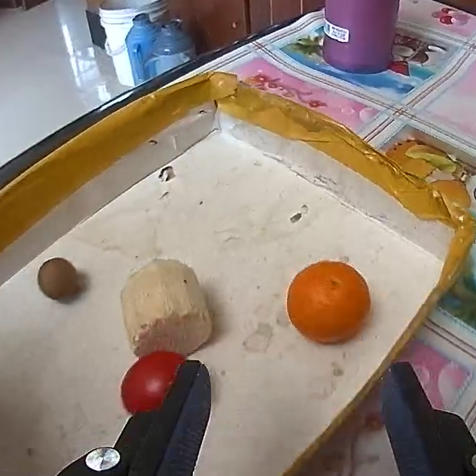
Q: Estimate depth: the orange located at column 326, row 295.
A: approx. 0.186 m
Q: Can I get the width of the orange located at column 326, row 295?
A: approx. 0.035 m
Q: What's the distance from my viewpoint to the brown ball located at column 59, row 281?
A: approx. 0.204 m
